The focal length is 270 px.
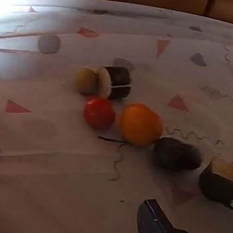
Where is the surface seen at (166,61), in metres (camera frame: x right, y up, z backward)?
(0.075, 0.080, -0.388)

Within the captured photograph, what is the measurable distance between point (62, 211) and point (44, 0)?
1.207 feet

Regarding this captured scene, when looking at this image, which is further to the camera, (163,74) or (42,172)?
(163,74)

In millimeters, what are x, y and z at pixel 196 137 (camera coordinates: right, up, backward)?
(86, -22, -282)

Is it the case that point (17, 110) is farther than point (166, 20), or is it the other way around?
point (166, 20)

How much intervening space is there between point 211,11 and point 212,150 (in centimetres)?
40.5

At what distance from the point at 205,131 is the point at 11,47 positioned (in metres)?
0.254

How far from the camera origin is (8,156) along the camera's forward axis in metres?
0.200

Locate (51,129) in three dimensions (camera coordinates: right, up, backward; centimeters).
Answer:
(-5.7, -1.2, -23.6)

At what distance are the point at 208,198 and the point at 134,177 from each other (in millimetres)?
68

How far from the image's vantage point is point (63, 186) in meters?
0.194

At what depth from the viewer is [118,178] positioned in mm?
215

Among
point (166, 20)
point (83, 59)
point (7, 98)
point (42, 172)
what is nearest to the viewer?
point (42, 172)

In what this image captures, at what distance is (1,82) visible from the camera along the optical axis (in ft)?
0.882

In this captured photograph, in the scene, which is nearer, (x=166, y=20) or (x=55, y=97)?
(x=55, y=97)

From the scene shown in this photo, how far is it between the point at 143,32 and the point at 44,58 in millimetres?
187

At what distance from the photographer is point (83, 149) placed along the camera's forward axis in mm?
228

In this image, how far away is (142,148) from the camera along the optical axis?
0.248 m

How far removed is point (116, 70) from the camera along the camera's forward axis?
11.01 inches

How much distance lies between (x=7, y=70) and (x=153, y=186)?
0.656 ft

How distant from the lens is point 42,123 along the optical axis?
9.43 inches

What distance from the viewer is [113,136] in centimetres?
25.2

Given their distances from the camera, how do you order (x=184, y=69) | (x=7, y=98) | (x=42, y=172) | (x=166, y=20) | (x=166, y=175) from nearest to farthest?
(x=42, y=172) → (x=166, y=175) → (x=7, y=98) → (x=184, y=69) → (x=166, y=20)
